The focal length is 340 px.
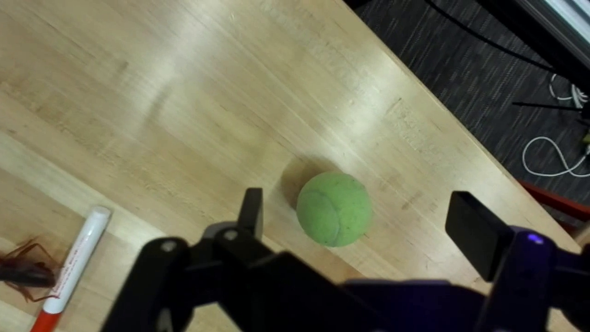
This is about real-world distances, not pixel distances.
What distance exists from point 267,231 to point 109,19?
0.218 meters

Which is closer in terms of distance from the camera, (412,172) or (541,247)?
(541,247)

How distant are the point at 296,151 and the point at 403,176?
11.1cm

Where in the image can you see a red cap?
[47, 322]

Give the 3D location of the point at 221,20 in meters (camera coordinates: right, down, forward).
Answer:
(-0.060, -0.117, 0.272)

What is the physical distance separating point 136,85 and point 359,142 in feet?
0.649

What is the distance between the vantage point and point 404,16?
1293mm

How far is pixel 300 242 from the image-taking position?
0.330 m

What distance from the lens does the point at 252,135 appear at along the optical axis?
0.979 feet

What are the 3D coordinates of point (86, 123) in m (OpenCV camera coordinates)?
(-0.168, -0.034, 0.273)

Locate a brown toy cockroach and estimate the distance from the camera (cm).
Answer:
(27,273), 27.7 cm

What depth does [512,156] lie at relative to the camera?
1.548 m

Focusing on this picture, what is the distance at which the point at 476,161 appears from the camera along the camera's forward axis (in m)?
0.344

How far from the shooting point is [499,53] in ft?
4.641

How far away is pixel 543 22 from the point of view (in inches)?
12.34

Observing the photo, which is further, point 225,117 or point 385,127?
point 385,127

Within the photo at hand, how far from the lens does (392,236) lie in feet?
1.137

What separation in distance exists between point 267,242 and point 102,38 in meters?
0.220

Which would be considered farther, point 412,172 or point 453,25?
point 453,25
